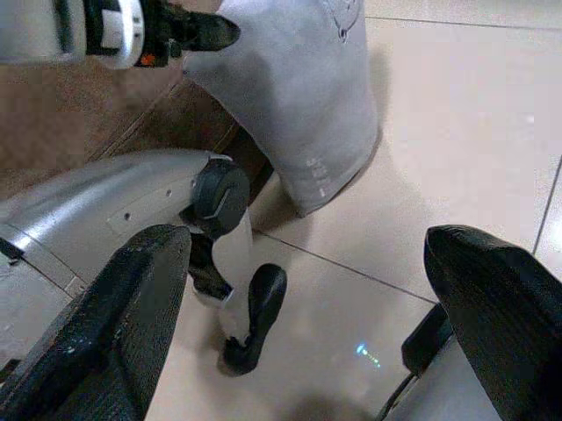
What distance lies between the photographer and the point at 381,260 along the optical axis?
1.963 ft

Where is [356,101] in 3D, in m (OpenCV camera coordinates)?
(0.110, -0.156, 0.510)

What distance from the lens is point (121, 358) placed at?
0.061 meters

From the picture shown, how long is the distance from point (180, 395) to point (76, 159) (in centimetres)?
45.3

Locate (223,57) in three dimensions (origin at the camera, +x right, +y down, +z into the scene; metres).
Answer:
(-0.057, -0.154, 0.356)

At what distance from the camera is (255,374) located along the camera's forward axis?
599mm

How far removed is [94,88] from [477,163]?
0.581 m

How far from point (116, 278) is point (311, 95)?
0.405 metres

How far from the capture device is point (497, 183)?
57.9cm

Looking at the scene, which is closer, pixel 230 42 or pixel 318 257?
pixel 230 42

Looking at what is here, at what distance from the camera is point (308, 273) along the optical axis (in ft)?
2.084

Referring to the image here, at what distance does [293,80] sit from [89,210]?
0.267 meters

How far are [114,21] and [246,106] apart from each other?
20.3 cm

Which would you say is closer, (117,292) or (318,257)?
(117,292)

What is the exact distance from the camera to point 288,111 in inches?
17.12

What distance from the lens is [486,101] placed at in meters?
0.636

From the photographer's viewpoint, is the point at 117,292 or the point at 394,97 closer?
the point at 117,292

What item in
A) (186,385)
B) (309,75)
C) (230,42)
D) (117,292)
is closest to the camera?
(117,292)

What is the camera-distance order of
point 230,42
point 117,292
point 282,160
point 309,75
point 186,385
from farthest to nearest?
point 186,385 → point 282,160 → point 309,75 → point 230,42 → point 117,292

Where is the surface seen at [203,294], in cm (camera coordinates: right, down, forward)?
(-10.0, 10.9, 46.0)

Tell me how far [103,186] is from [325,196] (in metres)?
0.440

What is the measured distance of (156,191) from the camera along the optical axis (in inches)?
11.91

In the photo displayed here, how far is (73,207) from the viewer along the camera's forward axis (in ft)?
0.787
